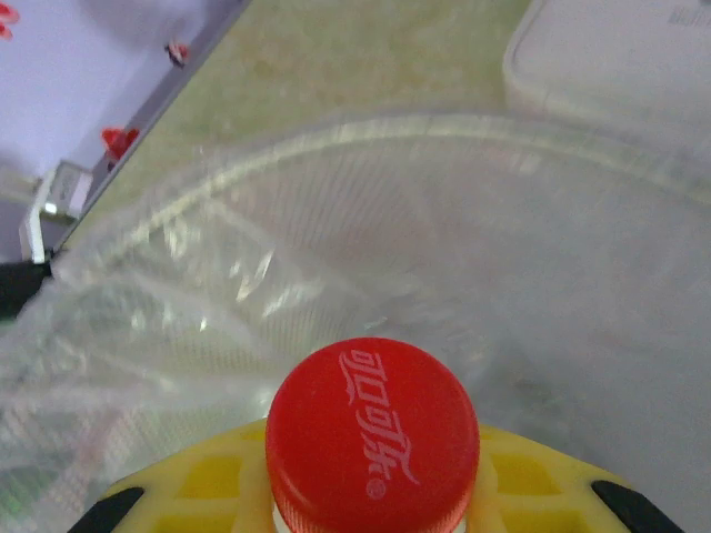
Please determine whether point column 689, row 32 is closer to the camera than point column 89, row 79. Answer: yes
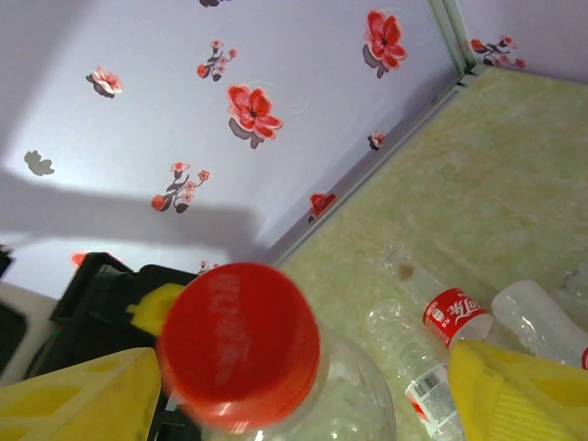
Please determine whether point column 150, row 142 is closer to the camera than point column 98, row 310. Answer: no
